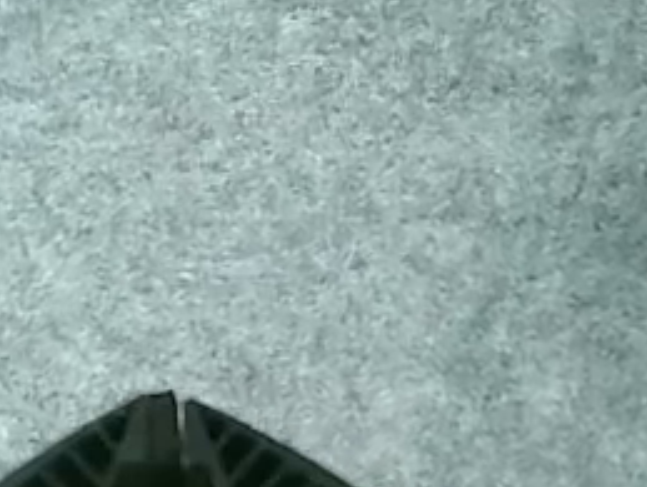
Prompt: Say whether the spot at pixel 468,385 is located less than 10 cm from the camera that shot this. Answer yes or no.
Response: no

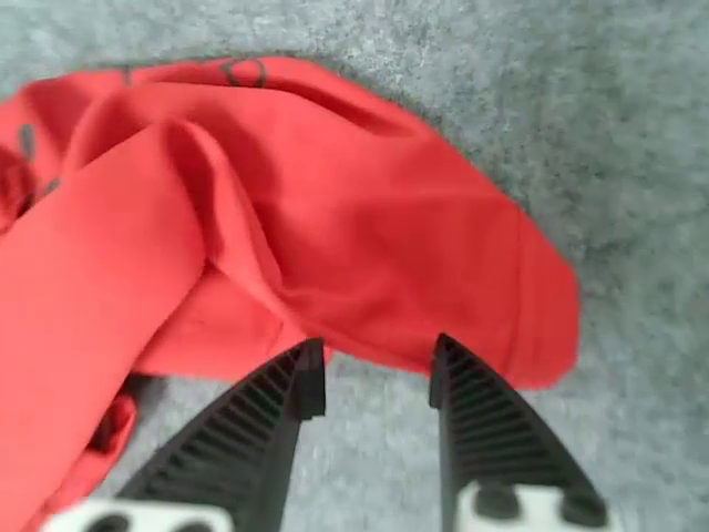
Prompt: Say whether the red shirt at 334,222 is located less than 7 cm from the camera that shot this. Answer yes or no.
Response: no

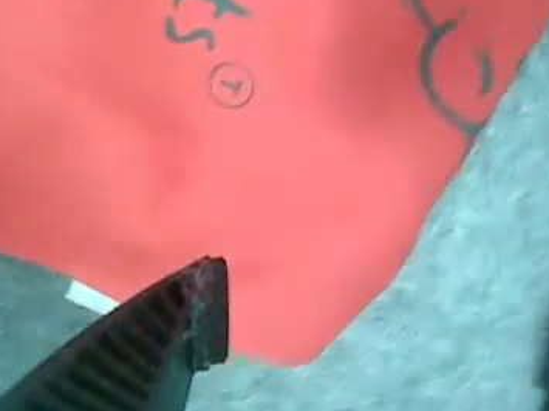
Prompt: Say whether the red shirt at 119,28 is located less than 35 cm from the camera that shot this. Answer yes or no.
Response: yes

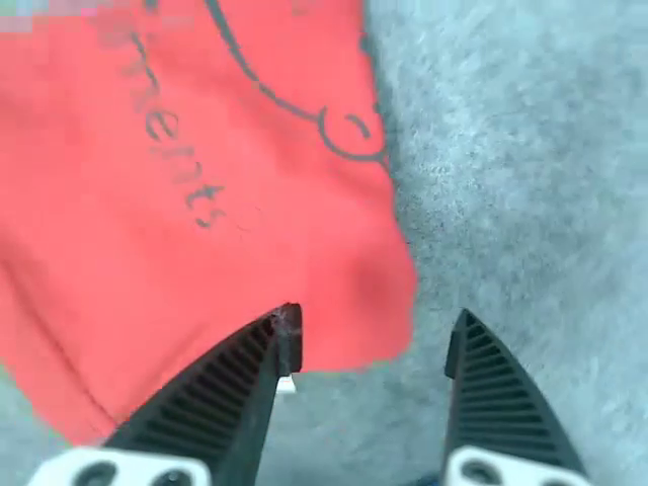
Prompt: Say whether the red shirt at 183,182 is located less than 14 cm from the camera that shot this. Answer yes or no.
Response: no

